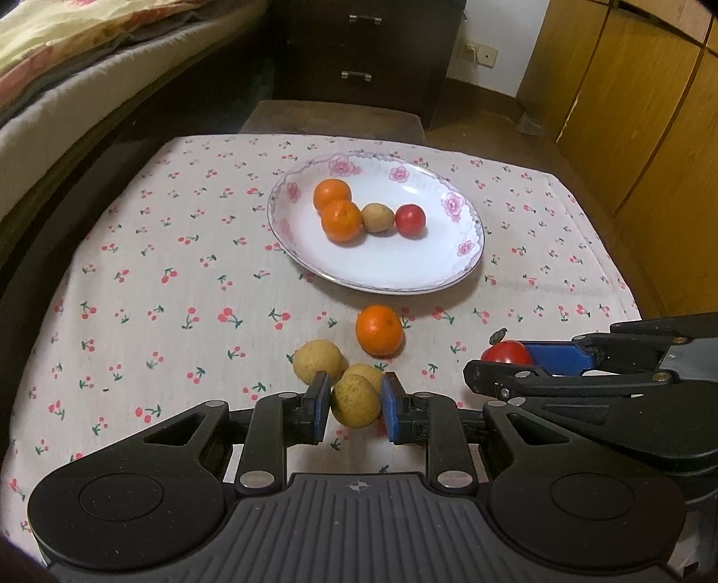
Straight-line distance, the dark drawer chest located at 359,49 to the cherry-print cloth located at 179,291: 94.8 cm.
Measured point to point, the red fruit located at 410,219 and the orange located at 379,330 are 11.6 cm apart.
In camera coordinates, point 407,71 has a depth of 85.2 cm.
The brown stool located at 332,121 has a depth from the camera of 45.6 cm.
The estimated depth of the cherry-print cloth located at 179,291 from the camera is 23.4 cm.
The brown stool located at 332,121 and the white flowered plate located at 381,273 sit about 32.0 cm from each other.
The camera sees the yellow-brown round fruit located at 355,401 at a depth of 14.5 cm.
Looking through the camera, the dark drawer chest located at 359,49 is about 79.5 cm away.
